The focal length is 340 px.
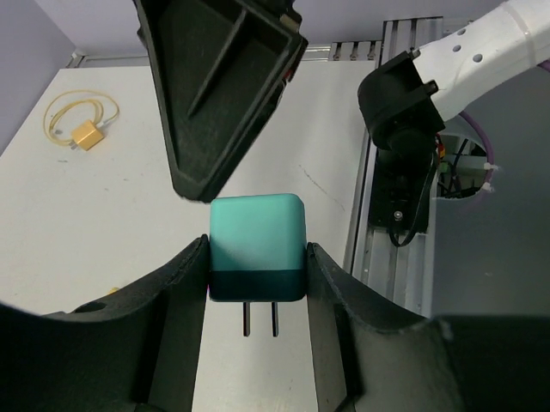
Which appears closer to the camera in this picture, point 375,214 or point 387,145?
point 387,145

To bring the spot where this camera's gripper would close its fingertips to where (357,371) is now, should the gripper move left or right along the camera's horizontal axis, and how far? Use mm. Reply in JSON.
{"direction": "right", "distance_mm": 21}

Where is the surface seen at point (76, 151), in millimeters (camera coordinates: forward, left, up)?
(620, 367, 106)

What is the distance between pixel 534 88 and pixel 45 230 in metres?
0.765

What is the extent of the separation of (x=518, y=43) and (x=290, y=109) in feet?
1.059

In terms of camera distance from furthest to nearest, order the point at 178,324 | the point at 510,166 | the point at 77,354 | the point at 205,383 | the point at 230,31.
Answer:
the point at 510,166, the point at 205,383, the point at 230,31, the point at 178,324, the point at 77,354

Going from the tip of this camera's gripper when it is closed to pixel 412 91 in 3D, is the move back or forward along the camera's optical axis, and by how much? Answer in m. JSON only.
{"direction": "forward", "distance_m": 0.164}

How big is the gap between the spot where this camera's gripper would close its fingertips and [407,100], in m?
0.240

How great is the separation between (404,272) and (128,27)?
72.7cm

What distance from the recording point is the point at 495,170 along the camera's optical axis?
1.361 ft

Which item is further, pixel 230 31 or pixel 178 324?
pixel 230 31

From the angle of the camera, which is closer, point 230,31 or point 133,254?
point 230,31

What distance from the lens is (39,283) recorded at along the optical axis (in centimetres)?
50.3

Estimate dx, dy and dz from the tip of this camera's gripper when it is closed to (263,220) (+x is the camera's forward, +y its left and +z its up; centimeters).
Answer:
(-0.9, -0.2, 1.3)

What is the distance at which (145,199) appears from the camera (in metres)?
0.529

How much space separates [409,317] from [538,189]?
43.4cm

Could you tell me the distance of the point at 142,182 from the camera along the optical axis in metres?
0.547

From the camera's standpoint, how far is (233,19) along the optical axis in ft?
0.459

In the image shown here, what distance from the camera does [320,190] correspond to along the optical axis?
1.519ft

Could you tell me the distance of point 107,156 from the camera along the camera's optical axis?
59.4 cm

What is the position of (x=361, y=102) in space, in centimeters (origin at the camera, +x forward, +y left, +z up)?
(36.1, -9.4, 11.4)

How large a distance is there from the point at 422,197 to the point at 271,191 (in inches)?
7.78

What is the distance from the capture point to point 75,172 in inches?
23.42

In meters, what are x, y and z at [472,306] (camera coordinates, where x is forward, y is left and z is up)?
(0.354, -0.211, -0.105)

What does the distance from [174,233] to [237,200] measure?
1.213 ft

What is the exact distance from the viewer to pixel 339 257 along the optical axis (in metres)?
0.415

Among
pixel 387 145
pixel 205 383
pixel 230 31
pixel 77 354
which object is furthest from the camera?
pixel 205 383
